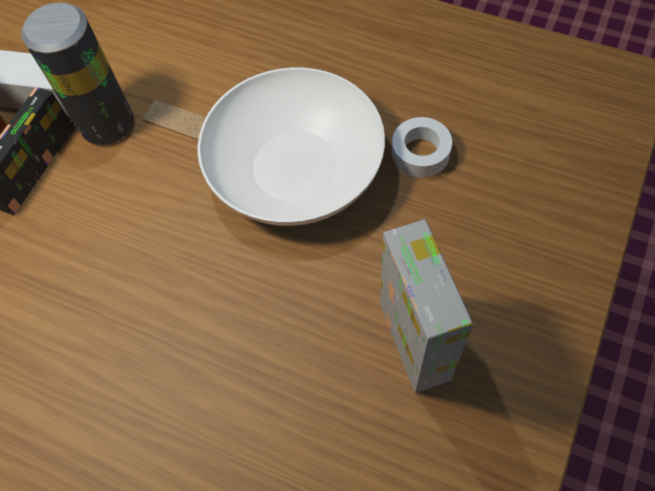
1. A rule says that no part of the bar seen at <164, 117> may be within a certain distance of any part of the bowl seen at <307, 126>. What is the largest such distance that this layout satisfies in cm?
2.8 cm.
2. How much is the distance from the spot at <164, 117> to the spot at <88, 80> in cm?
9.8 cm.
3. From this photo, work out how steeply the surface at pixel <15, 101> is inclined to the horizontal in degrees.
90°.
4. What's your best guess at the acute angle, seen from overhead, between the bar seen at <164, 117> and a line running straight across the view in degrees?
24°.
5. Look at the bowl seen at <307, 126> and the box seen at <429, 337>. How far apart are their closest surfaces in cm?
7.4 cm.
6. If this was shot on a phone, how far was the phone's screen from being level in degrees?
27°.
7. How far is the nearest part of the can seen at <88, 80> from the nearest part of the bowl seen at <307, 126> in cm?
8.4 cm.
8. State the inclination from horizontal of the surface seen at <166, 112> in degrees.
0°.
